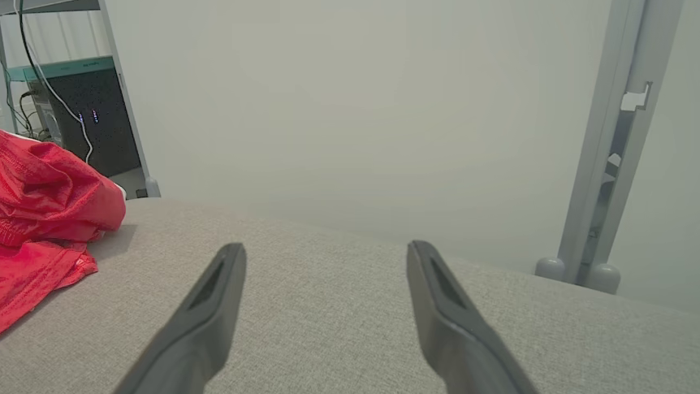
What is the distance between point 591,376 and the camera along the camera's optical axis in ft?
0.842

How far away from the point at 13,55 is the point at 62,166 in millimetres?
1531

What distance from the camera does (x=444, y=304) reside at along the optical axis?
0.084 meters

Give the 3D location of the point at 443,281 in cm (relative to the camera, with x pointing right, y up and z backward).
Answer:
(2.2, -2.0, -9.5)

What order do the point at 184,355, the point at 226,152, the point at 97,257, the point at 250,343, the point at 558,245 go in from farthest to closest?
the point at 226,152 > the point at 558,245 > the point at 97,257 > the point at 250,343 > the point at 184,355

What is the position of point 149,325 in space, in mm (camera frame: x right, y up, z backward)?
(-159, -102, -301)

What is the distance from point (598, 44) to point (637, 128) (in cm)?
12.2

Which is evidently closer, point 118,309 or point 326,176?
point 118,309

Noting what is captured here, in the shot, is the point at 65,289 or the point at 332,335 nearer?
the point at 332,335

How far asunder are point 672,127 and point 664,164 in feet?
0.157

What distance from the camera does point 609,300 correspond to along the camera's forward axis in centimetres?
34.9

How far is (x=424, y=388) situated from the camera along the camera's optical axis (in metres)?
0.245

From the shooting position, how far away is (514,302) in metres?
0.337

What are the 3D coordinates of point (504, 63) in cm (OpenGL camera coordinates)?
(21.2, 18.3, -57.6)

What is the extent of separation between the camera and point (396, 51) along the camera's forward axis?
638mm

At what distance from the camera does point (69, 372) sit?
0.259 meters

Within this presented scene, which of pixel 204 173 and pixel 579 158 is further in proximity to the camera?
pixel 204 173

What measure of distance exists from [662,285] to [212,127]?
863 millimetres

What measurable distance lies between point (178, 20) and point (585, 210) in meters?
0.821

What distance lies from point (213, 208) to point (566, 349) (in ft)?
1.457

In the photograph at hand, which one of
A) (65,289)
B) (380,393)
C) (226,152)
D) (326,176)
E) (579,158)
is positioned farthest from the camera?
(226,152)

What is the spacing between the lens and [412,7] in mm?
604

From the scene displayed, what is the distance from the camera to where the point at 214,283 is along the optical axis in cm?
8.8
